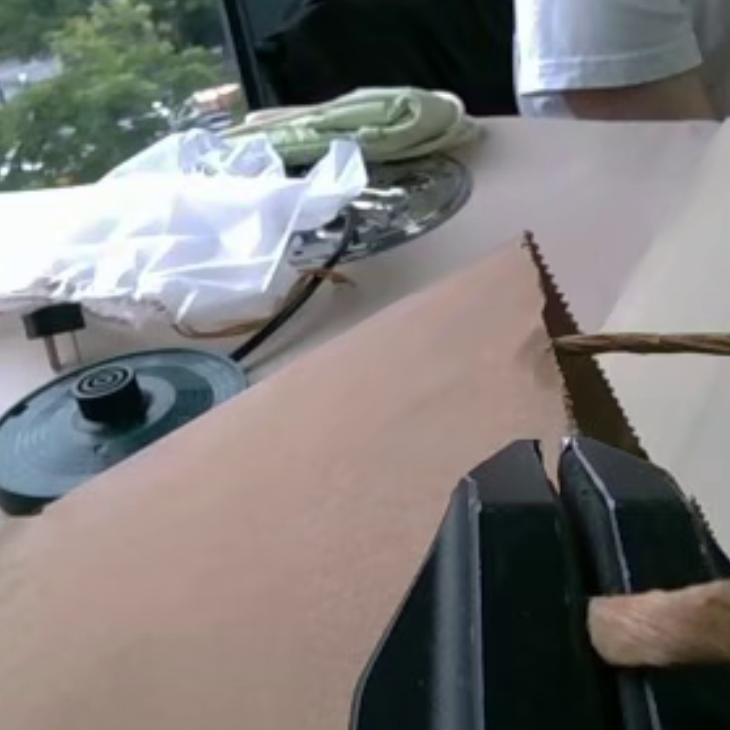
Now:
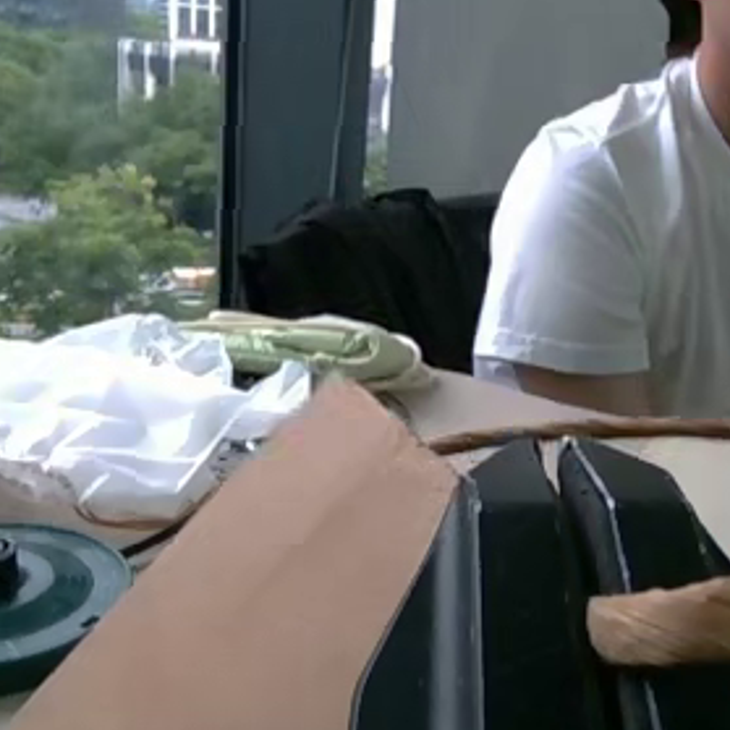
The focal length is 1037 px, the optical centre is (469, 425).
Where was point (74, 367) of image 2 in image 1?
[135, 196]
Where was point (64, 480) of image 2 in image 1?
[157, 304]
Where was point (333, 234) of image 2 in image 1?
[344, 5]
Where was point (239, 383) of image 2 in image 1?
[294, 175]
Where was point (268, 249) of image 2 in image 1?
[283, 37]
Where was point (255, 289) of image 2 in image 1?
[281, 82]
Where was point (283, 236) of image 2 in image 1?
[295, 21]
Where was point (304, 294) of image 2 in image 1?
[331, 74]
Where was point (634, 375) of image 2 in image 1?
[688, 73]
